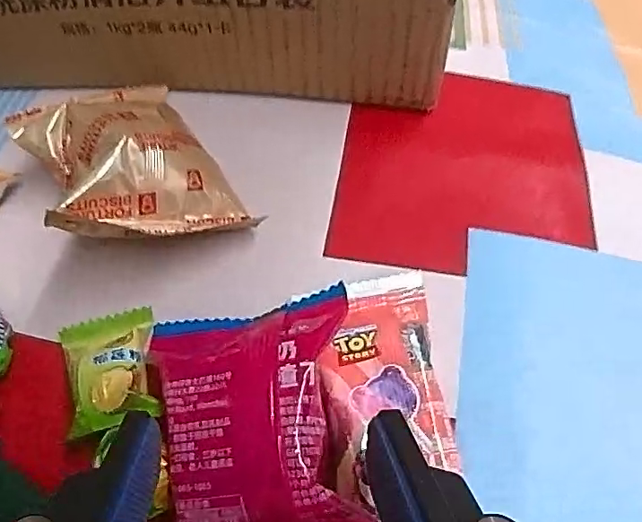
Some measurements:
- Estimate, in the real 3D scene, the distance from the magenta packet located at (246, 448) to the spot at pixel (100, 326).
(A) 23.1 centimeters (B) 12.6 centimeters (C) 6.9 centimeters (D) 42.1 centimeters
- C
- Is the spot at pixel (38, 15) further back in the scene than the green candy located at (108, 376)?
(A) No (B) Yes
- B
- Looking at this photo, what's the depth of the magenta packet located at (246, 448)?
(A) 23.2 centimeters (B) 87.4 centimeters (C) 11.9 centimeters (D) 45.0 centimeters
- C
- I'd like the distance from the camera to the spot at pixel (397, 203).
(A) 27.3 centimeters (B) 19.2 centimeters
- B
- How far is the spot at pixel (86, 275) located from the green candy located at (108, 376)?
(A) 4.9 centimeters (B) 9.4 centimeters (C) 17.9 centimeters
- A
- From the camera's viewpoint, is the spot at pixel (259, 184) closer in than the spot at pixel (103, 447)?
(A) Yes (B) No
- B
